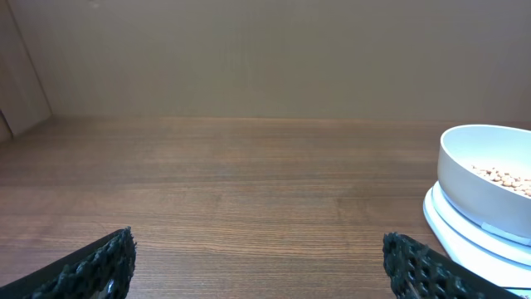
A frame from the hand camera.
The approach depth from the fingertips to the bowl at (476, 144) is about 247 mm.
The lateral offset of the white scale at (494, 257) from the gripper fingertips is 225 mm to the right.
The side-to-side move that centers the gripper on the bowl at (476, 144) is 275 mm to the right.
In this camera frame, the fingers aim at the white scale at (494, 257) once they move down.
The white scale at (494, 257) appears at a camera distance of 263 mm.
